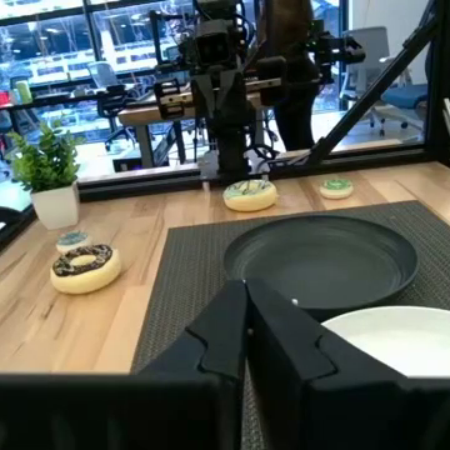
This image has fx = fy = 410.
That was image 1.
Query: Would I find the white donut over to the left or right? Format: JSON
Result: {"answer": "left"}
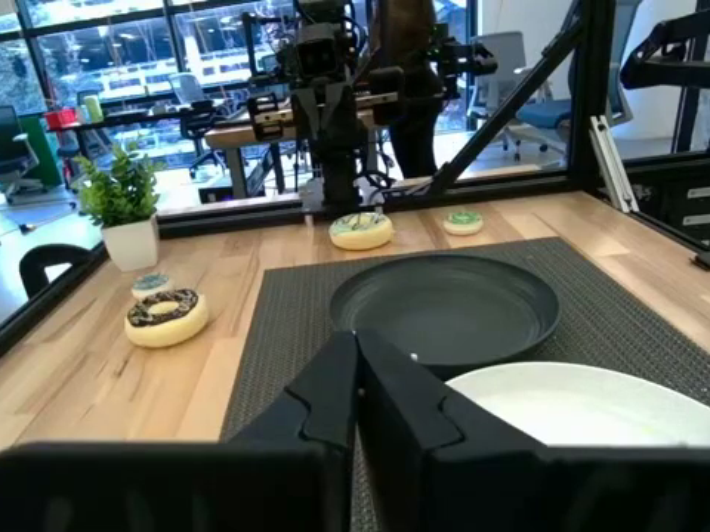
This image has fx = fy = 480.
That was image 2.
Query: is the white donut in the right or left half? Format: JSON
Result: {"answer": "left"}
